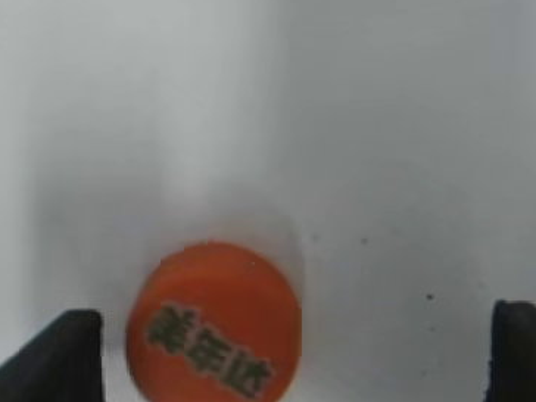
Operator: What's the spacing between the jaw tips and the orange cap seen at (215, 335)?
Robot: 0.8 inches
